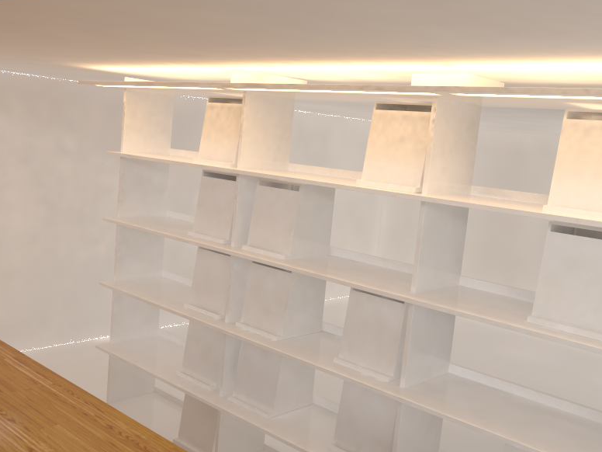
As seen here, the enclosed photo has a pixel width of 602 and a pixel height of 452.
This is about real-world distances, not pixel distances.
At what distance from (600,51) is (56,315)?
161 inches

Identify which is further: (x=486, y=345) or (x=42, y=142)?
(x=486, y=345)

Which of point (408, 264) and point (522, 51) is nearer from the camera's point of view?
point (522, 51)

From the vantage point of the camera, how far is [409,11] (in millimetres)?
1290

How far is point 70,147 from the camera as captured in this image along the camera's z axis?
463 cm

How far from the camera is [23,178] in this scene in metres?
4.42

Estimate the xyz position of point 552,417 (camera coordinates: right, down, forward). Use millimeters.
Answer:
(798, 606, 2194)

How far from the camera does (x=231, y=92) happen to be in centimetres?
296

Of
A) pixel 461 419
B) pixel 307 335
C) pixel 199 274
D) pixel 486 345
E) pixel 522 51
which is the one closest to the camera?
pixel 522 51

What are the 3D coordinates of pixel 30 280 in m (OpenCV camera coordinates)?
(-1.80, 0.36, 4.56)

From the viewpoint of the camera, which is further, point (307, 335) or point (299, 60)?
point (307, 335)

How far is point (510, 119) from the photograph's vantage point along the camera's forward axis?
4.64 metres

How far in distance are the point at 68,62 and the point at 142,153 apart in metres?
0.58

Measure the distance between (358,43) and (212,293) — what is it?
1594 mm

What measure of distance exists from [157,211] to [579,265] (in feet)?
7.48

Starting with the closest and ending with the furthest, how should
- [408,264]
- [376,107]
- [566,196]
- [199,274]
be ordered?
[566,196]
[376,107]
[408,264]
[199,274]

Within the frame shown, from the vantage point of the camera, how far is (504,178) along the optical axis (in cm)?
645

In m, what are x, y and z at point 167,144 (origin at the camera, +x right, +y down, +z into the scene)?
(-0.70, -0.43, 3.61)

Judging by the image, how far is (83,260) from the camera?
4826 millimetres

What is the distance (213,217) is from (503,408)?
4.75ft

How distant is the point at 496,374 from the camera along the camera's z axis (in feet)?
16.6

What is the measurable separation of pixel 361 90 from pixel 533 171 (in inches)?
176

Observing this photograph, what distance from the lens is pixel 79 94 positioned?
4.62 m
